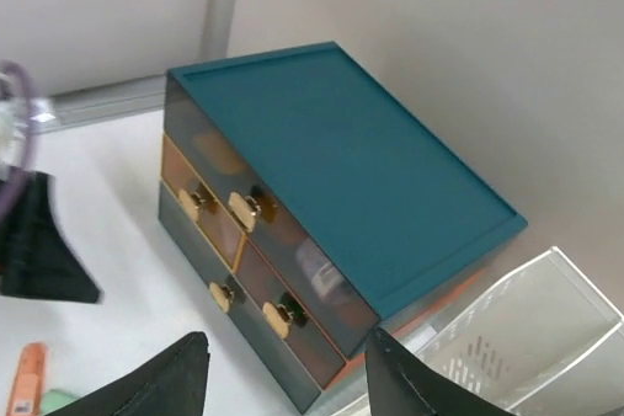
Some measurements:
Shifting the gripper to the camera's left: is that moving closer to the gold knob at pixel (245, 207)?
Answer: Yes
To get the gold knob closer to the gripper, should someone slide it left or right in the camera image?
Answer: Right
